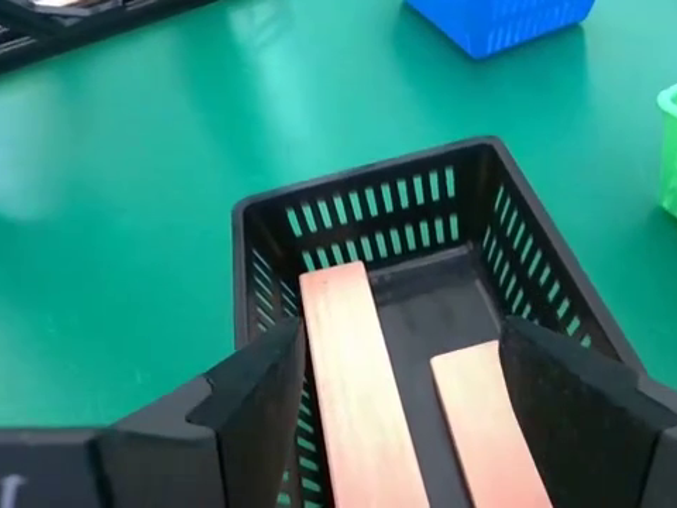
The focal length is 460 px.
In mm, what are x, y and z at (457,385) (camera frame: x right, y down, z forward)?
(42, 46, 158)

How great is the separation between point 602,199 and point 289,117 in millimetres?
194

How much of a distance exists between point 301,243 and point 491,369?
9.0cm

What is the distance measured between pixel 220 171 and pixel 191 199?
26 mm

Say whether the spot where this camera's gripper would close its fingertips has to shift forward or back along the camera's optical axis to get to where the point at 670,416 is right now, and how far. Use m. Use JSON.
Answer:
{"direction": "back", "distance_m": 0.051}

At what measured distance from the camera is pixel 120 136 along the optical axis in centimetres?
32.7

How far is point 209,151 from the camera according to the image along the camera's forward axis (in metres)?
0.30

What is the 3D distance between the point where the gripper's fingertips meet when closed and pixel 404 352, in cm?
8.1

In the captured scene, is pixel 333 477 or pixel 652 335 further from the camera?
pixel 652 335

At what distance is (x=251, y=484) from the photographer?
0.07m

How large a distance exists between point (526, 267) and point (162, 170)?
23.0cm

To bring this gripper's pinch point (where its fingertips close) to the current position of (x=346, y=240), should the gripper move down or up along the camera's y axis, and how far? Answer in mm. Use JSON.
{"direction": "up", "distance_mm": 25}

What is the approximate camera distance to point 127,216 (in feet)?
0.89

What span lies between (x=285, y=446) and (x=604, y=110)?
26.0cm

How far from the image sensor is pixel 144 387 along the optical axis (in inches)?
7.89

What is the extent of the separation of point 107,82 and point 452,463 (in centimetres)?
38.5

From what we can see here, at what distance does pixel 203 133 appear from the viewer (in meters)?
0.31

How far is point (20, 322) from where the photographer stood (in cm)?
23.8

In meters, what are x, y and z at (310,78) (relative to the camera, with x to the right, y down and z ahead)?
(-0.019, -0.126, 0.328)

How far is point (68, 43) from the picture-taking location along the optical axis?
0.43m

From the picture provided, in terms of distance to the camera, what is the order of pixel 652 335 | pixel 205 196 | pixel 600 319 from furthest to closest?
1. pixel 205 196
2. pixel 652 335
3. pixel 600 319

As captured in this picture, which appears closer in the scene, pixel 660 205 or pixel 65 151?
pixel 660 205

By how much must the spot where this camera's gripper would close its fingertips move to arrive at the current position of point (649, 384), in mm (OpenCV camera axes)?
(33, 1, -41)

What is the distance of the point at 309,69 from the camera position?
13.17 inches

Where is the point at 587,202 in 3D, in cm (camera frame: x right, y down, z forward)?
(12.2, -2.5, 21.7)

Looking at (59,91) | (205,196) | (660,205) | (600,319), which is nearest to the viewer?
(600,319)

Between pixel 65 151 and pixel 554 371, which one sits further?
pixel 65 151
